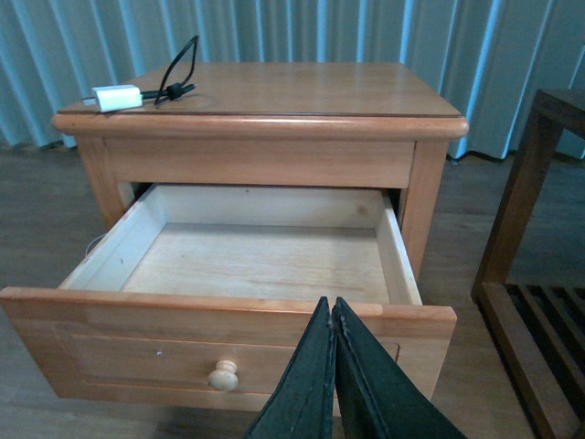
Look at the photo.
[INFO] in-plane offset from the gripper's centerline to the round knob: Left: 2.7 inches; down: 7.7 inches.
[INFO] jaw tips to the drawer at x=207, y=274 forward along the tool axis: 12.0 inches.
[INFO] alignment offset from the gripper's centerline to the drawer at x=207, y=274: Left: 4.8 inches; down: 9.0 inches.
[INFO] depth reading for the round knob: 11.9 inches.
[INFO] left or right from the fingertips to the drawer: Left.
